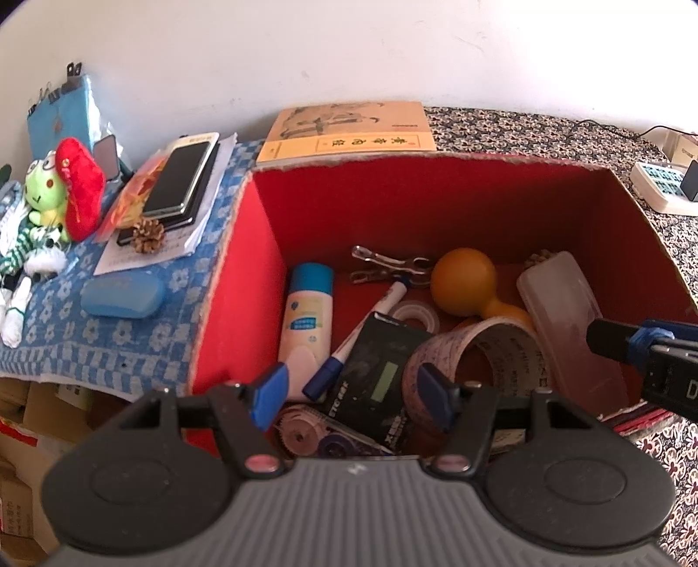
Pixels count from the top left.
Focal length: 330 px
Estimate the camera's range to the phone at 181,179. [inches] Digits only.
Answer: 16.4
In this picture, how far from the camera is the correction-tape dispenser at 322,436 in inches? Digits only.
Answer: 8.2
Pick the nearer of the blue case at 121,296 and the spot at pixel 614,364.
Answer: spot at pixel 614,364
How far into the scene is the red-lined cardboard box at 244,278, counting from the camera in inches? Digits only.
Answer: 7.6
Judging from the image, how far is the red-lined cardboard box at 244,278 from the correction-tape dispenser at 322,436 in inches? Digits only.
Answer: 4.7
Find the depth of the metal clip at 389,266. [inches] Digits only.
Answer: 11.1
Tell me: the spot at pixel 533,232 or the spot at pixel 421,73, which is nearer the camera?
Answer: spot at pixel 533,232
